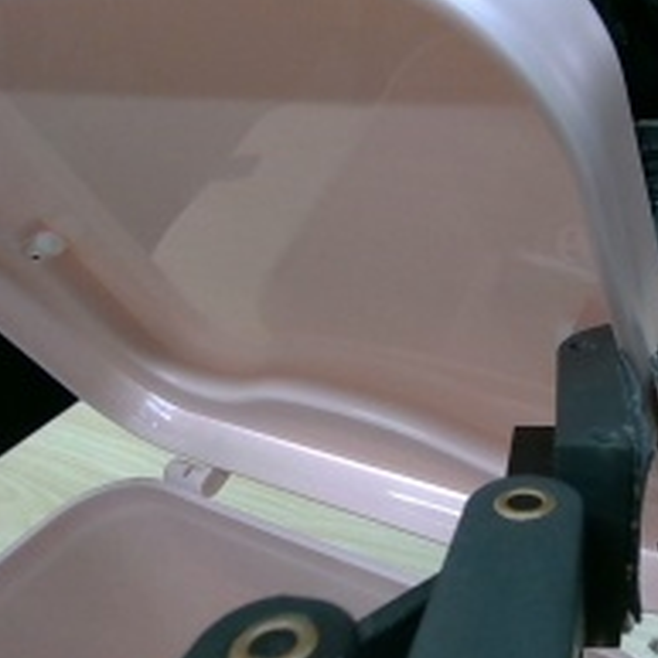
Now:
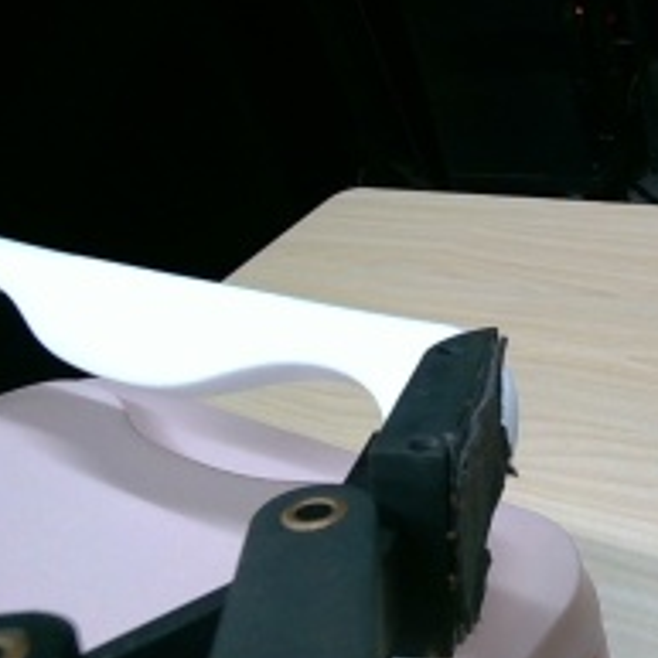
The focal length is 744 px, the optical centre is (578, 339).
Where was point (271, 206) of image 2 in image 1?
hidden
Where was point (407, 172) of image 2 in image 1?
hidden
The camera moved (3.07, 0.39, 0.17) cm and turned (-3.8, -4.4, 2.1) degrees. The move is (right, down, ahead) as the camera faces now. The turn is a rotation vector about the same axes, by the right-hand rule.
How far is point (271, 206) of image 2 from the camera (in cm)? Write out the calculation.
In image 1: hidden, so can't triangulate
Depth by eye ≈ 131.5 cm
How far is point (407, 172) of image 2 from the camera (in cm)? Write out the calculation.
In image 1: hidden, so can't triangulate
Depth by eye ≈ 159.8 cm
